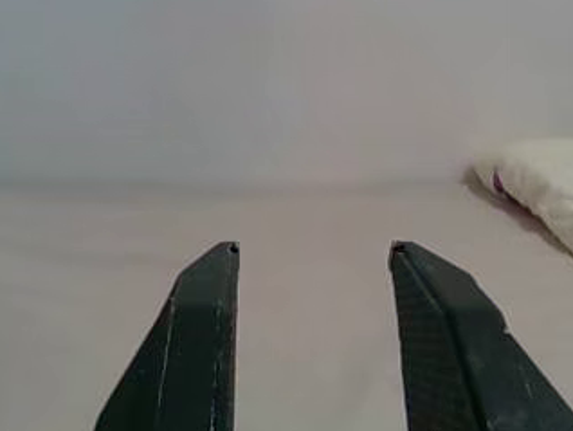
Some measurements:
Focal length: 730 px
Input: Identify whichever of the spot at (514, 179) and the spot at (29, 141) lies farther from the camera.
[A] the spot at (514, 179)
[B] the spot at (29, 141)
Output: A
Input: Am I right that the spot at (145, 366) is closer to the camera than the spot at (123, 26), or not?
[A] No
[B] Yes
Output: B
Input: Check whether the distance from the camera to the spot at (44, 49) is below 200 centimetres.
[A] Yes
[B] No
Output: A
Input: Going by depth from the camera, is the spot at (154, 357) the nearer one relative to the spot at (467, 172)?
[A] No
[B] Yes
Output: B
